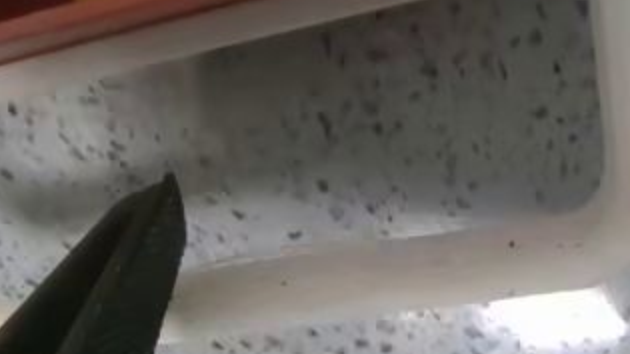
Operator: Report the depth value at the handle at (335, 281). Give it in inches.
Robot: Looks like 4.8 in.
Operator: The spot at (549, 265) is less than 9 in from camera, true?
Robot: yes
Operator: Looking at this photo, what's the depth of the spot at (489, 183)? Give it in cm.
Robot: It's 14.1 cm away.
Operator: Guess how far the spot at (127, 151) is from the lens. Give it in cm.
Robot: The depth is 15.9 cm.
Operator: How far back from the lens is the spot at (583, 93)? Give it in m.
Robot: Depth: 0.131 m.
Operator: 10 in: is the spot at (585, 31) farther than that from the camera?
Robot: no
